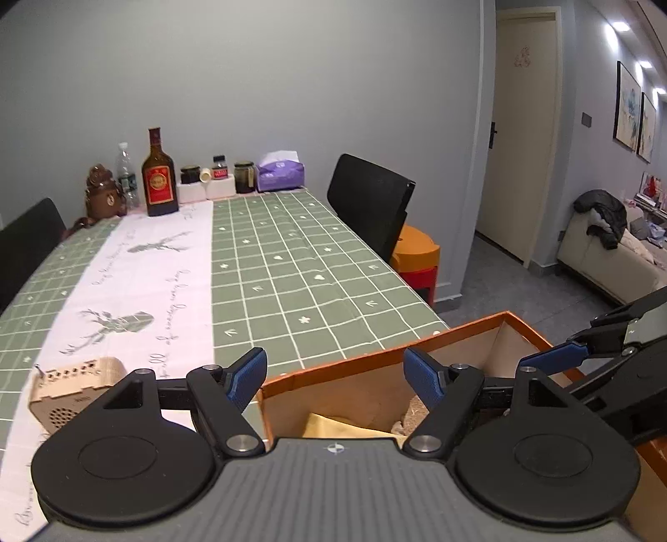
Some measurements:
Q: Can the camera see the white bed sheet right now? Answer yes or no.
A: No.
Q: Find the worktop and give the pixel. If something is missing from the image, reply "n/a".
A: 313,267
